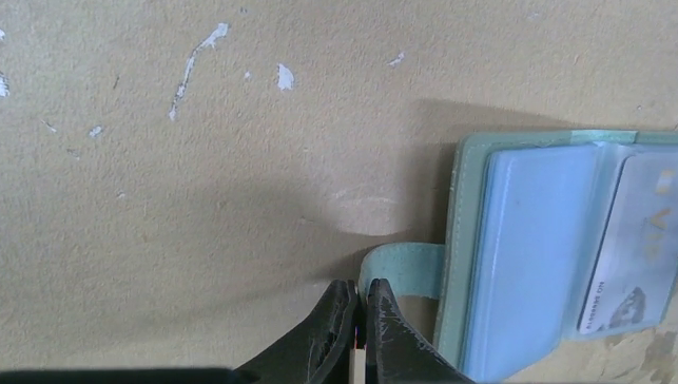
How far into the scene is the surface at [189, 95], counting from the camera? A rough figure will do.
Somewhere near 133 mm.
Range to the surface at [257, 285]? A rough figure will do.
It's 156 mm away.
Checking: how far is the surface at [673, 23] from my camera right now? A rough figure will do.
177 mm.
